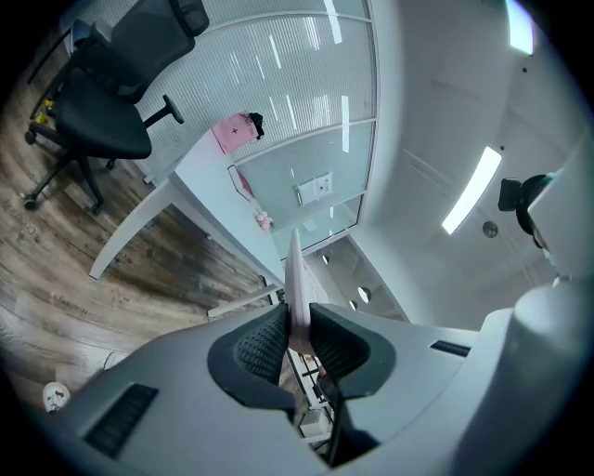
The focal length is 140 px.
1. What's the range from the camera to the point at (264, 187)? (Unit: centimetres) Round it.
I'd estimate 154 cm.
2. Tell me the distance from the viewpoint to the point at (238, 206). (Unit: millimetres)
Looks like 714 mm.
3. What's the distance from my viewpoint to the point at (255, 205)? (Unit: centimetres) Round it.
131 cm or so.
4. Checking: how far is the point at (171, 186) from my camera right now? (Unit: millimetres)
It's roughly 272 mm from the lens.
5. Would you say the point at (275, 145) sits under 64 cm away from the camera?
no
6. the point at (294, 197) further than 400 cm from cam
no
